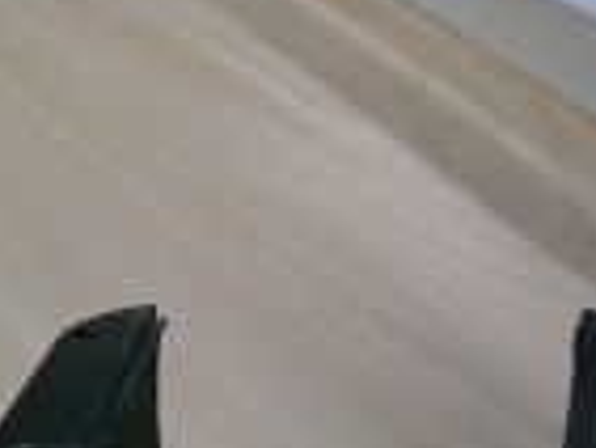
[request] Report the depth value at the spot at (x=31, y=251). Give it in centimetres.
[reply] around 23.7 centimetres
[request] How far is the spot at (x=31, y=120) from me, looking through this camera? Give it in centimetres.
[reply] around 26.0 centimetres
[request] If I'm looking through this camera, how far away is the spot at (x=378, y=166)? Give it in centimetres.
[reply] around 21.5 centimetres
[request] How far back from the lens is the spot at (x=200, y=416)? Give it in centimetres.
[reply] around 19.9 centimetres
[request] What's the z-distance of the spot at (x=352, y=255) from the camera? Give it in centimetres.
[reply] around 20.6 centimetres
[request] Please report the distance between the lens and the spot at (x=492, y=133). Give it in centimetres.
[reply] around 20.9 centimetres
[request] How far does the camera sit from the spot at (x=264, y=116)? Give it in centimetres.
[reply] around 23.3 centimetres
